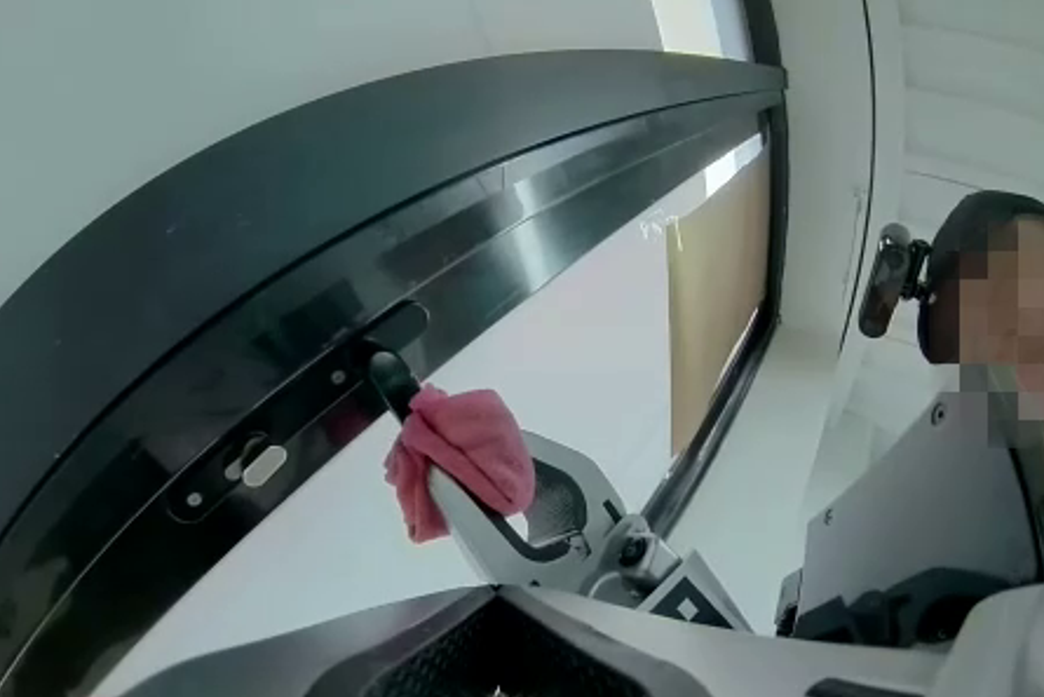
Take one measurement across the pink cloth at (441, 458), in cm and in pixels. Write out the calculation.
Actual span ~ 7.9 cm
Opposite edges: (388, 475), (520, 433)
Span in the image = sqrt((520 - 388)**2 + (475 - 433)**2) = 139 px
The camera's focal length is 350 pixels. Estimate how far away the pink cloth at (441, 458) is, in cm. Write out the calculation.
Distance from the camera = focal length * actual span / span in the image = 350 * 7.9 / 139 = 19.9 cm
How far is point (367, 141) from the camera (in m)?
0.15
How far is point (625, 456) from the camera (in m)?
0.61
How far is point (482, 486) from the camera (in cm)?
18.2
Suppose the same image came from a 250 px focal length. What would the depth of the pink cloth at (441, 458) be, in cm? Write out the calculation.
Distance from the camera = focal length * actual span / span in the image = 250 * 7.9 / 139 = 14.2 cm
